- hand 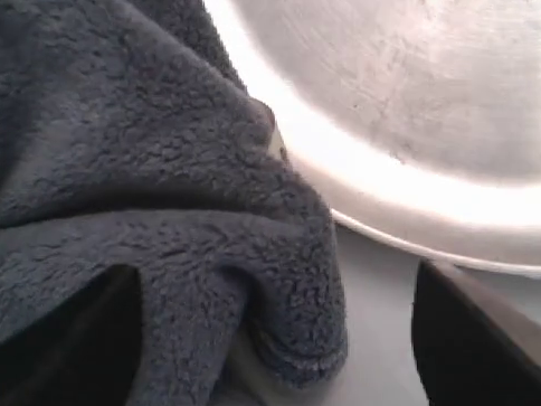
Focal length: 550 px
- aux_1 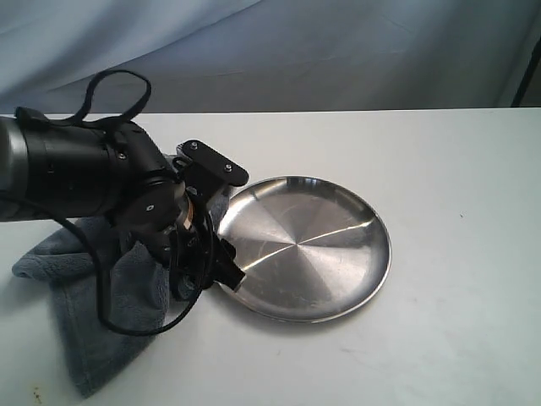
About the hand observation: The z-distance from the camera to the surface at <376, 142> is seventeen centimetres.
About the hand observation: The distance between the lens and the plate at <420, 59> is seventeen centimetres.
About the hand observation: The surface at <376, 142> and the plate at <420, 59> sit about three centimetres from each other.
